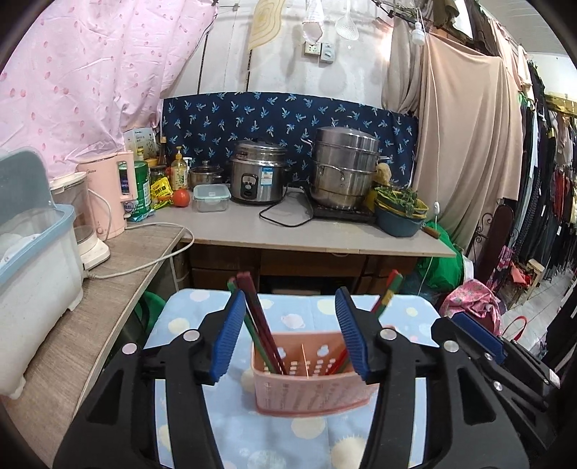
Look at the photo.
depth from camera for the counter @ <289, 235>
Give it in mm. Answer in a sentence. The distance between the lens and the counter @ <289, 235> is 731 mm.
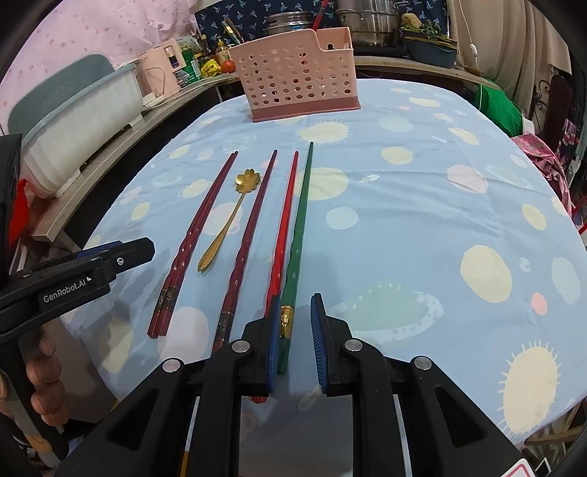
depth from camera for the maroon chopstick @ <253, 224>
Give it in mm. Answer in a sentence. The distance between the lens and the maroon chopstick @ <253, 224> is 185 mm.
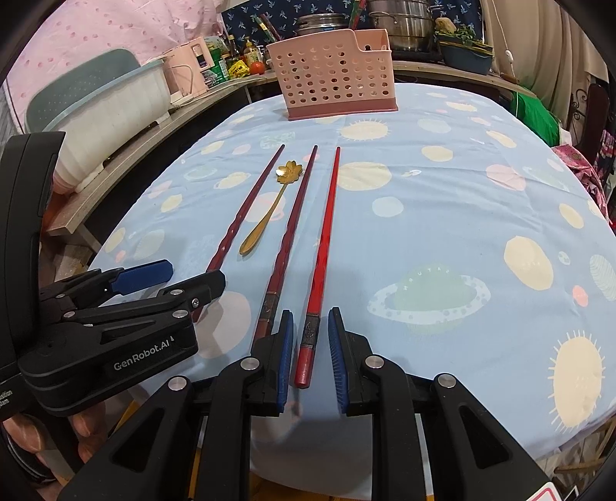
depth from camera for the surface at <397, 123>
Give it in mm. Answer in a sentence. The distance between the lens and the surface at <397, 123> is 270 mm.
